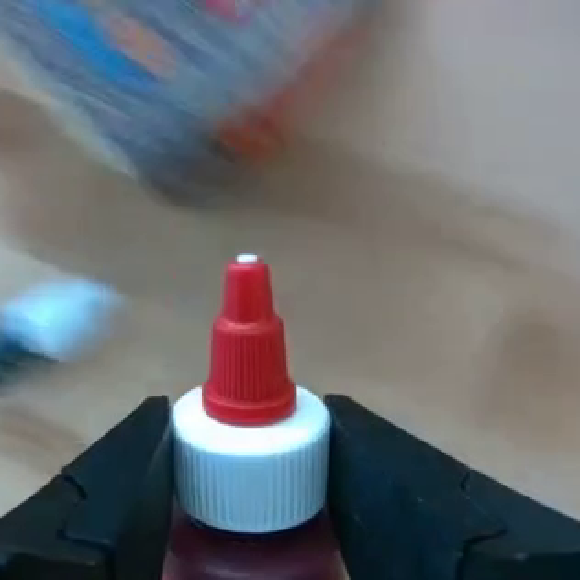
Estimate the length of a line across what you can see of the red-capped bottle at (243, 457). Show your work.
True span ≈ 2.3 cm
Edges: (175, 457), (327, 457)
Apparent span = 327 - 175 = 152 px
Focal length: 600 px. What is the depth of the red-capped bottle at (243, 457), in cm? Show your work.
Depth = focal length × true span / apparent span = 600 × 2.3 / 152 = 9.1 cm
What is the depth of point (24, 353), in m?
0.163
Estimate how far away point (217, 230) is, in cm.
16.1
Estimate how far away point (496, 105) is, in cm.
14.1
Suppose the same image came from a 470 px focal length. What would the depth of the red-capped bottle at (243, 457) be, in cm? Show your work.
Depth = focal length × true span / apparent span = 470 × 2.3 / 152 = 7.1 cm
